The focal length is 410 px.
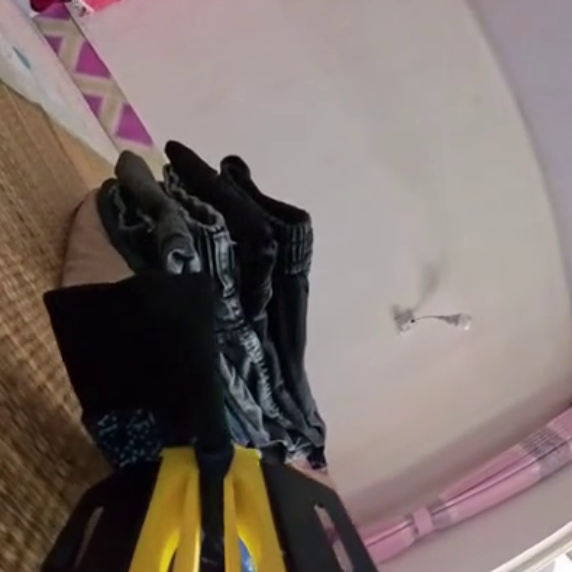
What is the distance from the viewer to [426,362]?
116.56 inches

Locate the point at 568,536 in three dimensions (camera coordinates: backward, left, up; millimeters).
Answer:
(-2320, -2219, -1577)

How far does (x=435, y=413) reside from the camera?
9.910 ft

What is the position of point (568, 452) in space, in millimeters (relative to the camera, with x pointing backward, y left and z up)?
(-2801, -2364, -1097)

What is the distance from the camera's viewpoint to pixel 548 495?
2619 millimetres

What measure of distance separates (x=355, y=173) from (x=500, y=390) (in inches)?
78.11

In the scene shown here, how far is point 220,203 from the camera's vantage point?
0.657 meters

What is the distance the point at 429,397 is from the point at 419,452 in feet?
1.536

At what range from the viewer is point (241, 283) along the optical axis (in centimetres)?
63.0

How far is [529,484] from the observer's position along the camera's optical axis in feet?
9.032

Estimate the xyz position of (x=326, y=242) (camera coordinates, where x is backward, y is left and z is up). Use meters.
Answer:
(-2.731, -0.259, 0.284)

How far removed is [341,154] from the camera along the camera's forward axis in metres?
2.698

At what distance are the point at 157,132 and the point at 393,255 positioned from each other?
66.10 inches

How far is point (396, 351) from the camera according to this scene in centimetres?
291.1

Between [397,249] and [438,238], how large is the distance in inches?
12.34

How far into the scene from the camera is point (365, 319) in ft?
9.327

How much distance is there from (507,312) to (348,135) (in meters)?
1.699

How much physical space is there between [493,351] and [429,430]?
2.622ft
